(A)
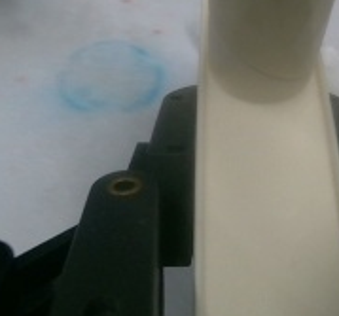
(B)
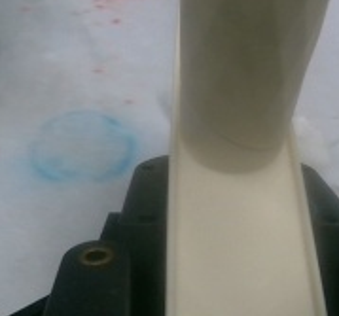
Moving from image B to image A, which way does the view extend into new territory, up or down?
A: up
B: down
B: down
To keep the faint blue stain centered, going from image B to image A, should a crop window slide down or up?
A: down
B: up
B: up
